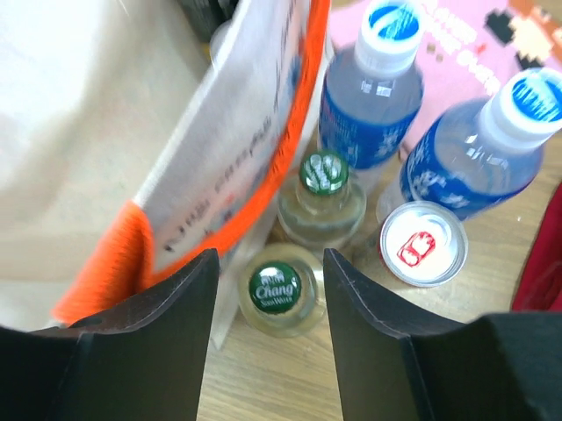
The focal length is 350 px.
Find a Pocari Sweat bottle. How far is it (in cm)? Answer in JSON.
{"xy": [373, 88], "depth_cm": 18.6}
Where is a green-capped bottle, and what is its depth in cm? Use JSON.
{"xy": [322, 203], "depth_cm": 20.1}
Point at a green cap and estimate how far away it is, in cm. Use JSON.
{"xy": [274, 287], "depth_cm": 17.4}
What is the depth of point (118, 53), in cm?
25.5
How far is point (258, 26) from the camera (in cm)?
12.6
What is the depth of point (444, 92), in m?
0.35
